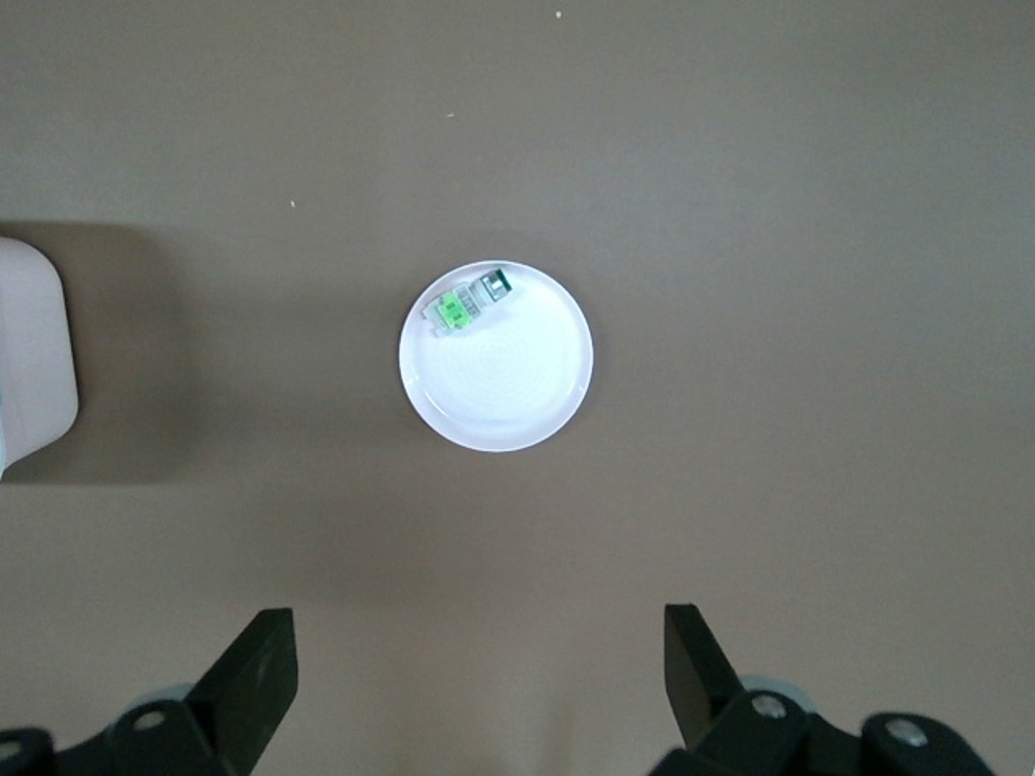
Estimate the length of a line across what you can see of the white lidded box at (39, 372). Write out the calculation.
True size ≈ 18.0 cm
Edges: (39, 251), (39, 448)
Size in pixels = 448 - 251 = 197 px
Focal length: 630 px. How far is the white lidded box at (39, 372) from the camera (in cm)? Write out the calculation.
Distance = focal length * true size / size in pixels = 630 * 18.0 / 197 = 57.6 cm
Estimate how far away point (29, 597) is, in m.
0.665
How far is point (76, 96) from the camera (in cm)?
55.9
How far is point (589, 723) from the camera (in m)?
0.706
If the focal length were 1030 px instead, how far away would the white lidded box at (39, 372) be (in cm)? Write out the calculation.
Distance = focal length * true size / size in pixels = 1030 * 18.0 / 197 = 94.1 cm
